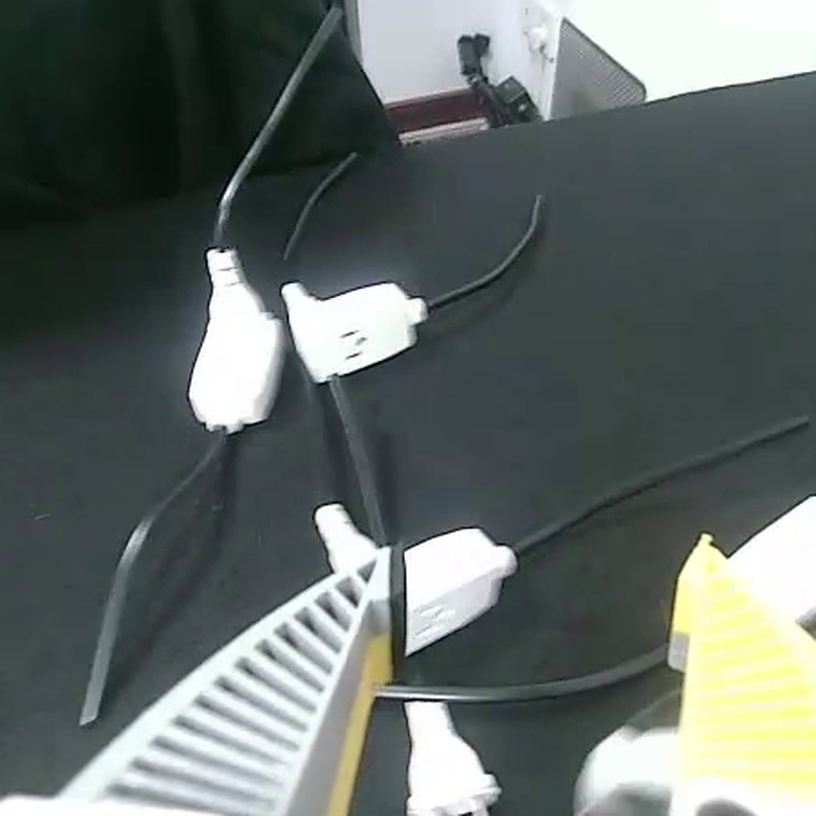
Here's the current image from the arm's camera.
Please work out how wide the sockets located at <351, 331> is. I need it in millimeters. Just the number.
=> 33
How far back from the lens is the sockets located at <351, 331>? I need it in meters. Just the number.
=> 0.344
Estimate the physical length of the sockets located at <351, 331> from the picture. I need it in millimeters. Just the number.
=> 52
